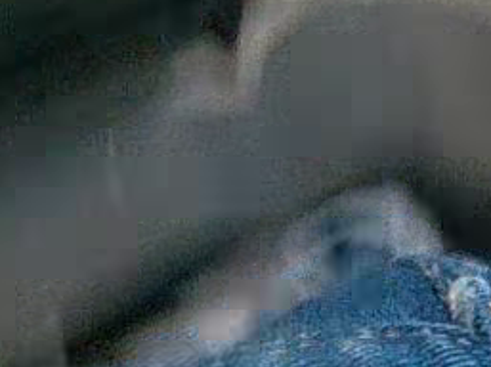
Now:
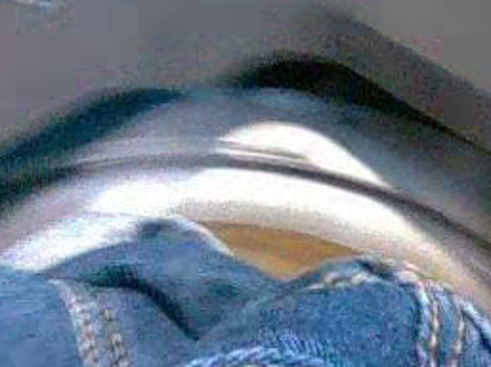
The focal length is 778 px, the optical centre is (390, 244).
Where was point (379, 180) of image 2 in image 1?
hidden
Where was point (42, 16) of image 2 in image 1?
[106, 206]
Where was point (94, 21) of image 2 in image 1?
[157, 205]
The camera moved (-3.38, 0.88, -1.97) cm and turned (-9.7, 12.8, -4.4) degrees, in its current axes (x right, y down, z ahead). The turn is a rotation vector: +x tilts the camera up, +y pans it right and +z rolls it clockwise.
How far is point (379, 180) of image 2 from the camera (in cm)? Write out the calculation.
In image 1: hidden, so can't triangulate
Depth by eye ≈ 34.7 cm
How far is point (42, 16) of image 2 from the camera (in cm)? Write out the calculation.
In image 1: (106, 206)
Lens distortion: small
Without the rotation = (106, 206) rotated by (9.7, -12.8, 4.4) degrees = (-114, 26)
Parallax in x = -114 - 42 = -156 px
Pixels from centre = -114 - 390 = -504 px
Depth = (focal length * move right - pixels from centre * move ahead) / parallax = (778 * (-3.38) - (-504) * (-1.97)) / (-156) = (-2629.64 - 992.88) / (-156) = -3622.52 / (-156) = 23.2 cm
